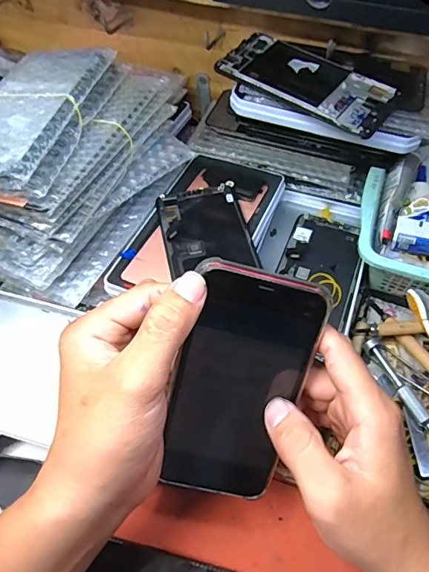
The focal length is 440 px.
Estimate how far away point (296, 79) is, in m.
0.382
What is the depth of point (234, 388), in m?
0.258
